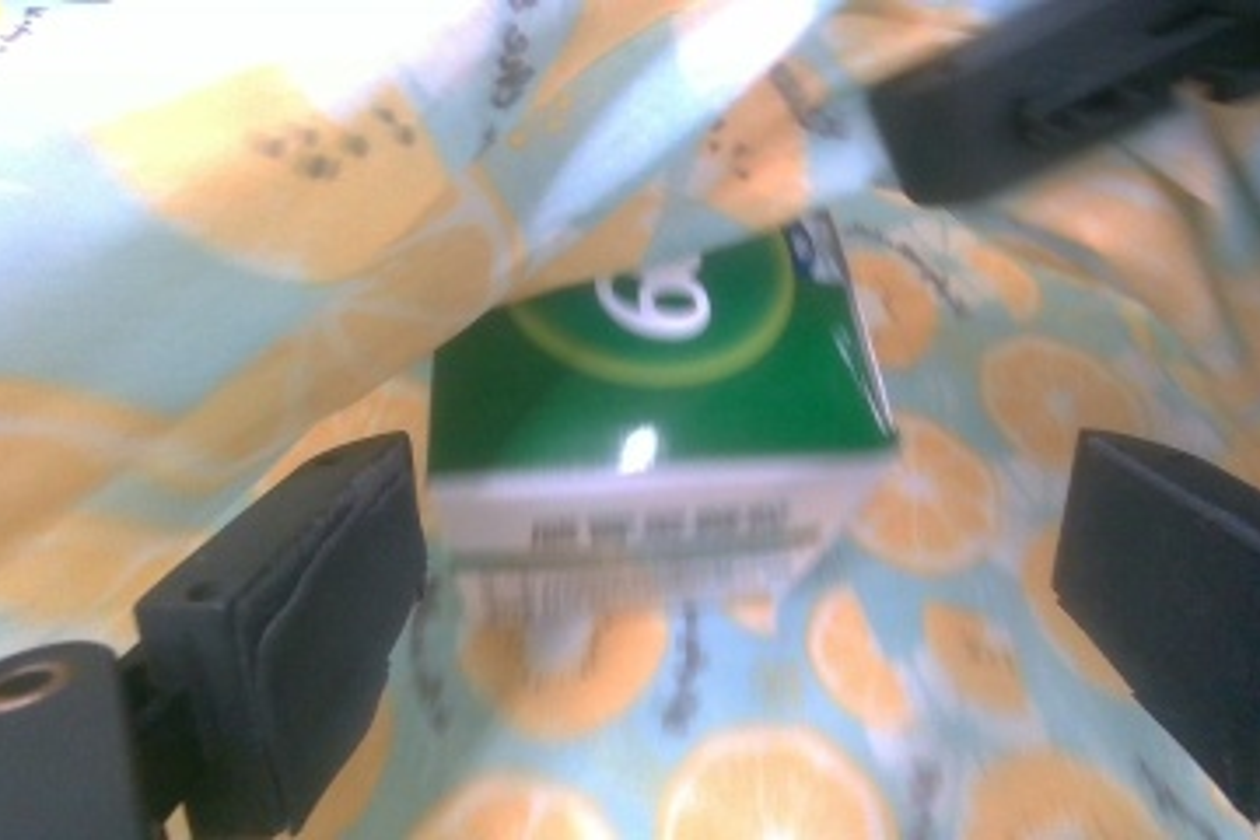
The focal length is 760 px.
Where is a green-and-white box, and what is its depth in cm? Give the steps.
Location: (663, 435)
Endpoints: (436, 509), (876, 380)
Span in the image = √((876 − 436)² + (509 − 380)²) = 459 px
Real span ≈ 7.6 cm
Depth = focal length × real span / span in the image = 760 × 7.6 / 459 = 12.6 cm
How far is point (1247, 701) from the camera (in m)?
0.067
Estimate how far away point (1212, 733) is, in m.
0.071
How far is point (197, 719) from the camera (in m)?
0.061
